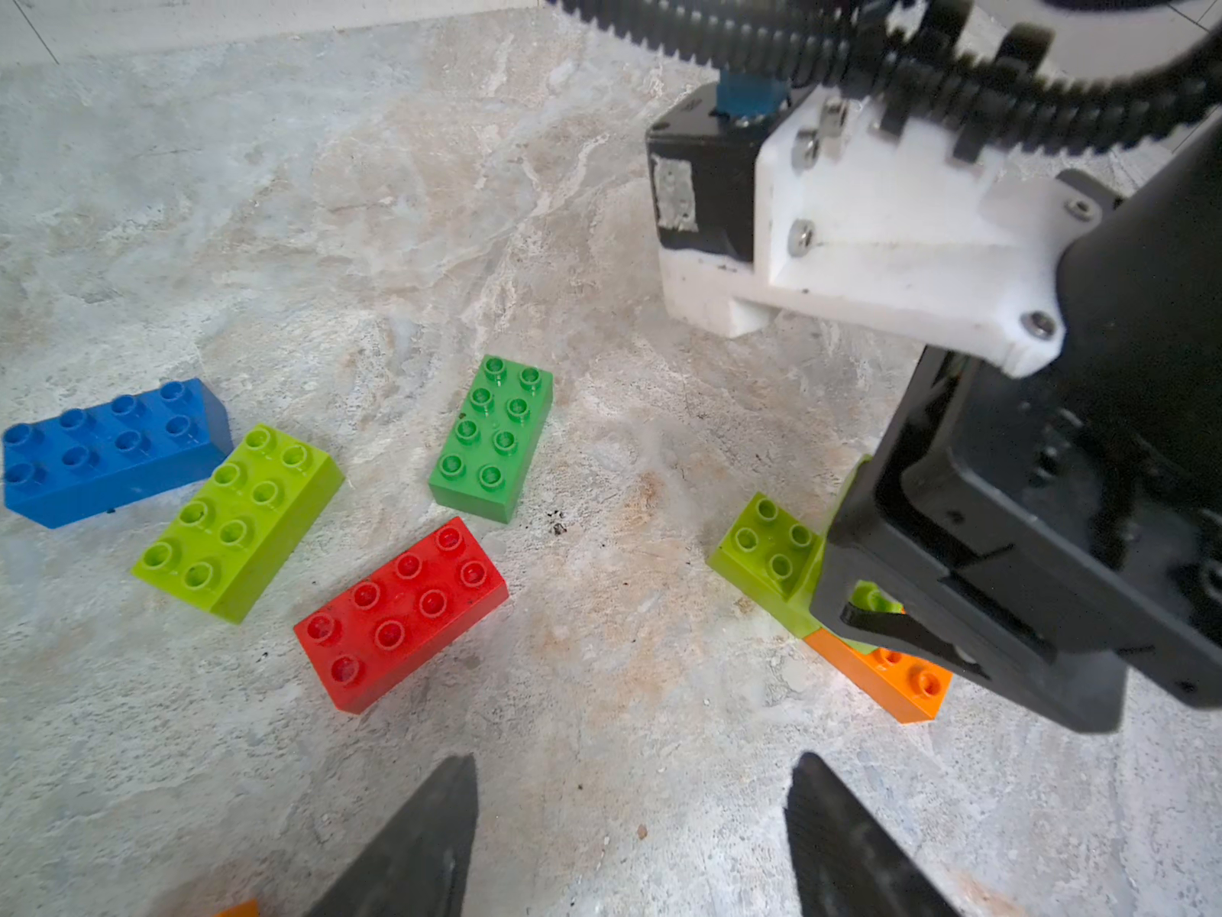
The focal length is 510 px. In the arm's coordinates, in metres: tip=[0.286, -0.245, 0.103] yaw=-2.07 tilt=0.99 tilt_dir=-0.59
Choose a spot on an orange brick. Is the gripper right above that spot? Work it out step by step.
Orange brick: at (900, 679)
Going straight down, the gripper lands at: (601, 780)
Offset right in the image: about 0.104 m
Offset up in the image: about 0.028 m
Image right, in the arm's axes = (cos(yaw), sin(yaw)) = (cos(-2.07), sin(-2.07)) = (-0.479, -0.878)
Image up, in the arm's axes = (-sin(yaw), cos(yaw)) = (0.878, -0.479)
Move = offset right * image right + offset up * image up = 0.104 * (-0.479, -0.878) + 0.028 * (0.878, -0.479) = (-0.025, -0.105) m
Goal = tip + move = (0.286, -0.245) + (-0.025, -0.105) = (0.261, -0.350) m
Length of the move = sqrt((-0.025)^2 + (-0.105)^2) = 0.108 m
Lined up (within 0.02 m)? 0.108 >= 0.02, so no
